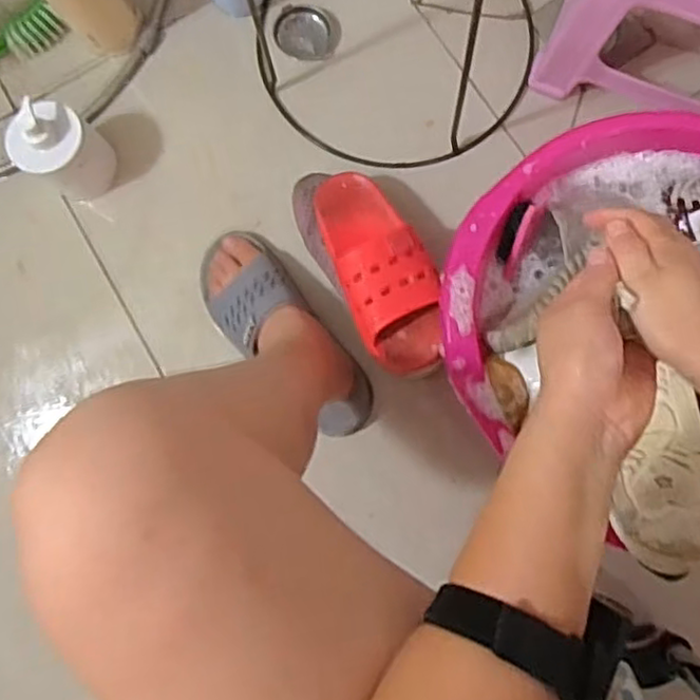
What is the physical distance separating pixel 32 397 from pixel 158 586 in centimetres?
59.6

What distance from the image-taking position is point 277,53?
843mm

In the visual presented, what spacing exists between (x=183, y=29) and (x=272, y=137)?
19.6 centimetres

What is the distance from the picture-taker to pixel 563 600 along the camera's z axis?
36.3cm

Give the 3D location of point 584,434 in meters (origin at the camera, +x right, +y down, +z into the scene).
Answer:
(0.126, 0.039, 0.387)

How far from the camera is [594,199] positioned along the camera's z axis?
0.69 m

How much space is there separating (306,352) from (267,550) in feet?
1.06

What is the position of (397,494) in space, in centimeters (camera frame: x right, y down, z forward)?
(5.5, 14.7, 83.5)

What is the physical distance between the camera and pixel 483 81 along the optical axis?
0.82 meters

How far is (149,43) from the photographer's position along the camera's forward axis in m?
0.87

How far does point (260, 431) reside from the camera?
0.45 metres

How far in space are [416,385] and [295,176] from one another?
0.29 metres

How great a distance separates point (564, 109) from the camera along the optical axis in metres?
0.83

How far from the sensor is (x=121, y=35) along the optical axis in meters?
0.83

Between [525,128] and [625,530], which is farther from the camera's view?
[525,128]

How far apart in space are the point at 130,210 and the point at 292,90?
249 millimetres

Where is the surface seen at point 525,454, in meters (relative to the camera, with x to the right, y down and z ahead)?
(0.094, 0.049, 0.388)

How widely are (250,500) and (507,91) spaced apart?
65.2 centimetres

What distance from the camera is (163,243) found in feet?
2.79
